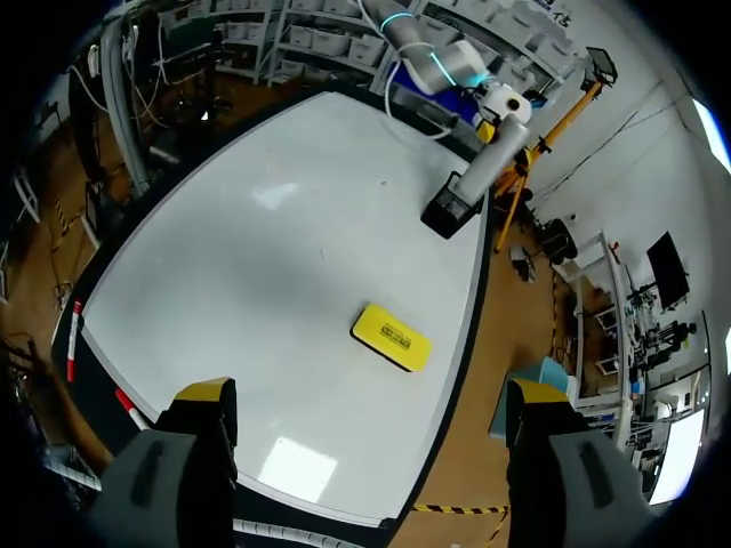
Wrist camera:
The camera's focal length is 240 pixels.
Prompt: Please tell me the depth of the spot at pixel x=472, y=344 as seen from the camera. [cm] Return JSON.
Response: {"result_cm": 38}

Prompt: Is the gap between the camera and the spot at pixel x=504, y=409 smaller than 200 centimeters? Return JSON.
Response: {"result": true}

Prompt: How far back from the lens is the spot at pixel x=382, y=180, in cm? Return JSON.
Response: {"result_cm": 47}

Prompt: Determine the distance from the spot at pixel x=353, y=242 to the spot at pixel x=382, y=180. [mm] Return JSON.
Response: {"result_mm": 174}

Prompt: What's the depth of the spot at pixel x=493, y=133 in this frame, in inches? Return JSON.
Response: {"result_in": 11}

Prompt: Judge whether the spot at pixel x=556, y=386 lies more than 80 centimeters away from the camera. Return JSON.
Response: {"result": true}

